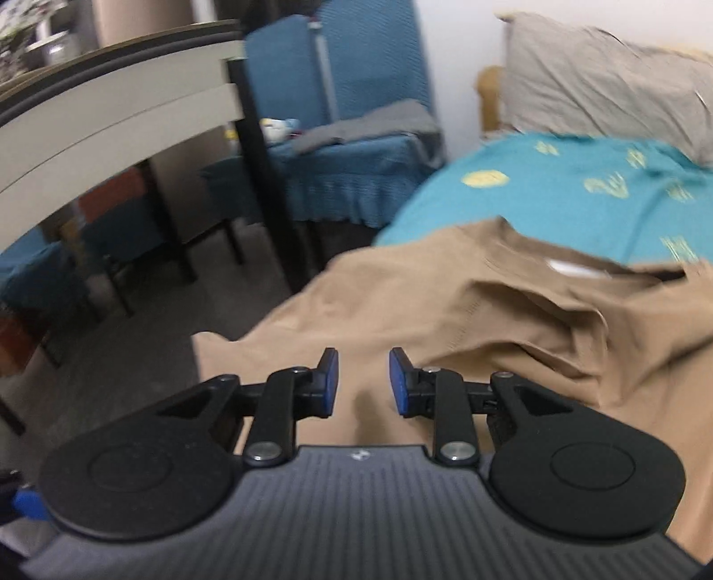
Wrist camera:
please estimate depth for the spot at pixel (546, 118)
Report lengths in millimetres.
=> Approximately 630 mm.
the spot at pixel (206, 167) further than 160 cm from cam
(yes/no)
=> no
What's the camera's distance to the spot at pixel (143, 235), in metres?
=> Depth: 1.160 m.
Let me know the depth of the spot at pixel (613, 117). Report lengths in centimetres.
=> It's roughly 52.3 cm from the lens.
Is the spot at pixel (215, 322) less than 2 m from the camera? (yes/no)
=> yes
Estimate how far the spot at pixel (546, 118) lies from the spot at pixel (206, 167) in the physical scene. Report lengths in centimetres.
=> Estimated: 110.9 cm.
